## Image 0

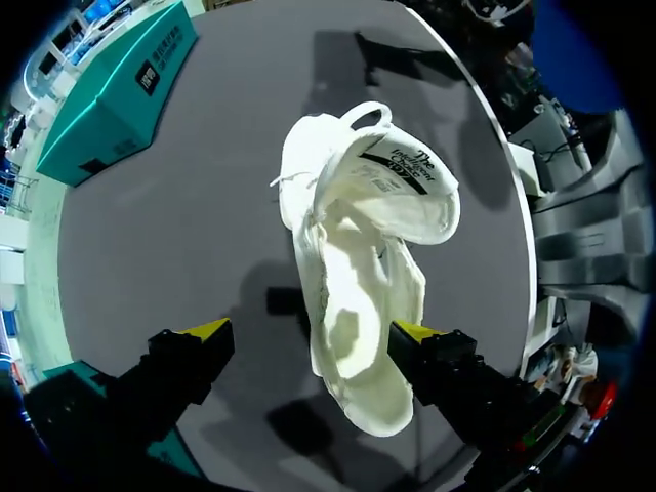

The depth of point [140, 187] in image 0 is 23.5 cm.
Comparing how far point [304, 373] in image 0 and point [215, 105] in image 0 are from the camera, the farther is point [215, 105] in image 0.
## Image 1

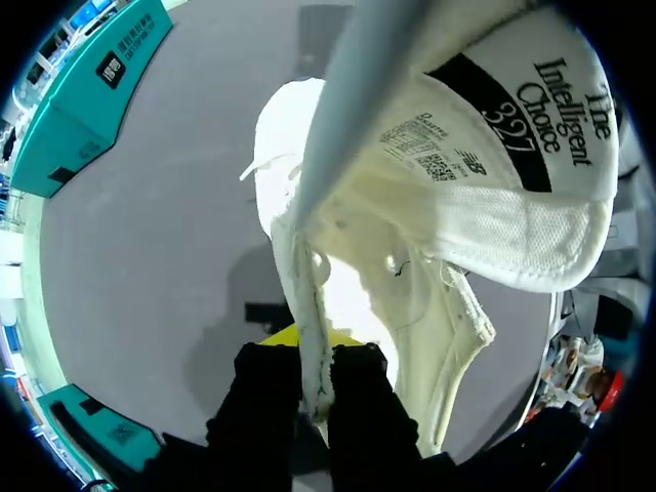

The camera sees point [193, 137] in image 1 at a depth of 17.6 cm.
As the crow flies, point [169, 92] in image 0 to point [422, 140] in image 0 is 44.6 cm.
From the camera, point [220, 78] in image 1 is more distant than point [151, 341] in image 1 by 2.5 cm.
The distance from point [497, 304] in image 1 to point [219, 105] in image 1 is 37.6 cm.
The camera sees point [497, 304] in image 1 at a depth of 17.4 cm.
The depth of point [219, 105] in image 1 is 18.0 cm.
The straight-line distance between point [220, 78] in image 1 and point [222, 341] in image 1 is 28.8 cm.
